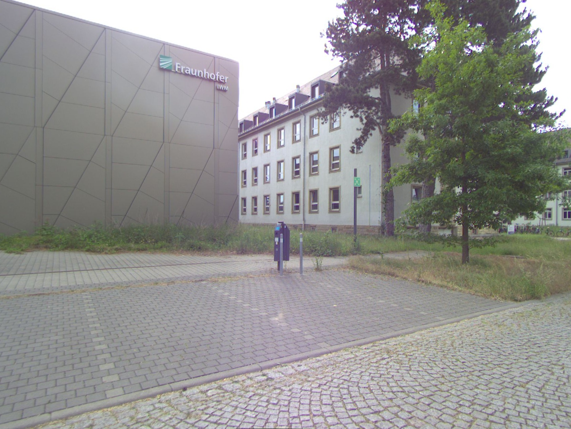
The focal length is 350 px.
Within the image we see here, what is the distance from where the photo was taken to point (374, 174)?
27102 millimetres

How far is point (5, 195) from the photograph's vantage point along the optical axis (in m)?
14.3

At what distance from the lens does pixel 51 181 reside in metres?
15.2

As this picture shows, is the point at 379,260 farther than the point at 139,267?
Yes

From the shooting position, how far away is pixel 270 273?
9353mm

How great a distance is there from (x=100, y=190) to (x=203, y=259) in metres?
8.11

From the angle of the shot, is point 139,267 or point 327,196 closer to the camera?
point 139,267

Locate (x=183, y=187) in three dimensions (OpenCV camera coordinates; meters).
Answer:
(-5.42, -1.35, 18.46)

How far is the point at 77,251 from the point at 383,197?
17.5 metres

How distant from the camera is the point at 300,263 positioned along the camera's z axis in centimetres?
1096

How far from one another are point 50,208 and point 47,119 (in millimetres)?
3733

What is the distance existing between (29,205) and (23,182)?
3.07ft

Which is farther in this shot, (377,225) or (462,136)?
(377,225)

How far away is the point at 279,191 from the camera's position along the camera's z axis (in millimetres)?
38543

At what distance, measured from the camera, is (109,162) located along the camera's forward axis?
1649 cm

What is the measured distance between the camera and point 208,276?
28.6ft

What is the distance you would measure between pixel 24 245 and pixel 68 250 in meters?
2.24

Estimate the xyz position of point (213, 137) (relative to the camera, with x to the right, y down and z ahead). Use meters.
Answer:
(-3.96, -4.10, 19.35)

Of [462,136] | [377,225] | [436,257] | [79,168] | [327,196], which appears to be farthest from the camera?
[327,196]

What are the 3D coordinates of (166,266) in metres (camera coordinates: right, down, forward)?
(-3.40, 1.42, 9.88)

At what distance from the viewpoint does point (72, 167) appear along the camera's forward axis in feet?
51.4

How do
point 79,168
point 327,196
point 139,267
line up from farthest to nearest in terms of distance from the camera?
point 327,196 → point 79,168 → point 139,267

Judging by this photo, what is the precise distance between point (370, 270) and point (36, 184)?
46.9ft
